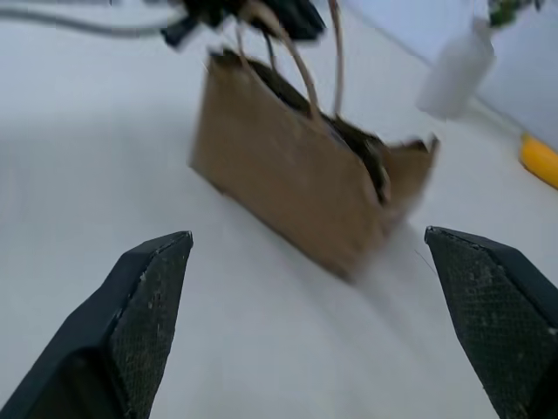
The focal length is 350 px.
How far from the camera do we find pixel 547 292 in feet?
0.207

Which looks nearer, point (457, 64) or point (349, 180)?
point (349, 180)

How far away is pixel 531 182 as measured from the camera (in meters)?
0.514

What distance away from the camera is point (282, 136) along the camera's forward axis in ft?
0.864

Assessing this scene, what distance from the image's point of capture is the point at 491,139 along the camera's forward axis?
23.02 inches

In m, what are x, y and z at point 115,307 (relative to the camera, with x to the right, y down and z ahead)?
(-0.028, 0.018, 0.061)

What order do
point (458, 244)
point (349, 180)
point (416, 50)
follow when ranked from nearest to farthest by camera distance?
1. point (458, 244)
2. point (349, 180)
3. point (416, 50)

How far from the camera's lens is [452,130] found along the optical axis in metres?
0.577

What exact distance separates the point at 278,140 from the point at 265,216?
0.080 m

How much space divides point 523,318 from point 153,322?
2.88 inches

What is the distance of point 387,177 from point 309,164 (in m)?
0.057

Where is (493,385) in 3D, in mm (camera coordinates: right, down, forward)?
(47, 38, 73)

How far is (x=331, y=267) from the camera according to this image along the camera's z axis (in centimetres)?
30.1

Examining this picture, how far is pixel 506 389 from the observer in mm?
69

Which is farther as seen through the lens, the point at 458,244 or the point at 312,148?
the point at 312,148

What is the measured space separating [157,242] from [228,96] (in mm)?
208

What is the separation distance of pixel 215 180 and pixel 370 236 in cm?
15.8

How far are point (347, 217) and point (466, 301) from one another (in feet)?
0.604

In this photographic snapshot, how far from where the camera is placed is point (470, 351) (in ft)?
0.265

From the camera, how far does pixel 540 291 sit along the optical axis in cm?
6.3

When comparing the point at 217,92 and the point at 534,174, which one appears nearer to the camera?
the point at 217,92

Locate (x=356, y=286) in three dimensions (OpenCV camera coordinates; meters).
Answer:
(0.072, 0.068, 0.299)

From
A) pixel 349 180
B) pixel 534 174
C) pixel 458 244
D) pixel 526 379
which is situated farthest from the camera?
pixel 534 174
